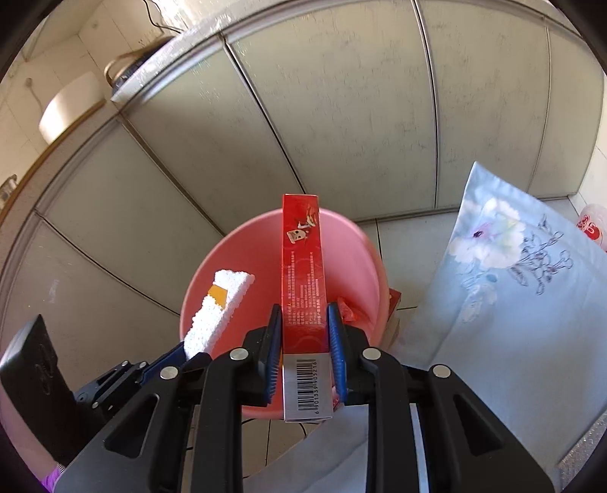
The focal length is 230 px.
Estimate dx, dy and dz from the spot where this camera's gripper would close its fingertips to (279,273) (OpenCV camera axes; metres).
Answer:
(-0.037, -0.001, 0.212)

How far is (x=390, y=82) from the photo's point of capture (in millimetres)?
376

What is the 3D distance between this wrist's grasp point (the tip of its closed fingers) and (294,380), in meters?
0.041

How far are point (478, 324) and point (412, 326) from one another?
54 mm

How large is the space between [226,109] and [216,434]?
0.584 metres

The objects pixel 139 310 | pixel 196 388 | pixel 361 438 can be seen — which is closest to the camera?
pixel 196 388

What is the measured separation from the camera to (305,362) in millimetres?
101

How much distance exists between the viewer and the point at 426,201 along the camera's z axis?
2.130 ft

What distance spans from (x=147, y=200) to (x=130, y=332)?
368 millimetres

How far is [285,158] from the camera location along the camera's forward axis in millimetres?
577

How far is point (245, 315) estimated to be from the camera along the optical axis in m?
0.318

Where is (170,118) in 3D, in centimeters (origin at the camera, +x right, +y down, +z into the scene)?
(-35.0, -34.3, 46.5)

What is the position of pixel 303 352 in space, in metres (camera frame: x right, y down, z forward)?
(0.000, 0.049, 0.104)

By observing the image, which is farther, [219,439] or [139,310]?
[139,310]

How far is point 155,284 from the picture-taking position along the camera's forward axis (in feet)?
1.810

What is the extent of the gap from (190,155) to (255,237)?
462 millimetres

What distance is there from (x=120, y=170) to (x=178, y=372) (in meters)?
0.649

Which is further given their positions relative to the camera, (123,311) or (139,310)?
(139,310)

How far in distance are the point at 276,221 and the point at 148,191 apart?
518 millimetres

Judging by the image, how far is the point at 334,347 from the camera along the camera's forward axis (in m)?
0.089

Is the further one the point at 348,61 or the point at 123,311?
the point at 123,311

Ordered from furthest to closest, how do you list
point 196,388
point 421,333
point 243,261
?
point 243,261, point 421,333, point 196,388

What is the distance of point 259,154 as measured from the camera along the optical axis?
1.875 feet

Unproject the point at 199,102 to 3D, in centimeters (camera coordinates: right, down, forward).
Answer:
(-25.0, -35.3, 43.6)

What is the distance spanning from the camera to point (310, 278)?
12.5 centimetres

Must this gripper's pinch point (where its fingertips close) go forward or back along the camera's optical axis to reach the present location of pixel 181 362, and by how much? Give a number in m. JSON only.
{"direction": "forward", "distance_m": 0.027}

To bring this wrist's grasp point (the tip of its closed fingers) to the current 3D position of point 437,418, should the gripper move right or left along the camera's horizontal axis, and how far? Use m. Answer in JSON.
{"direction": "right", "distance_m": 0.038}
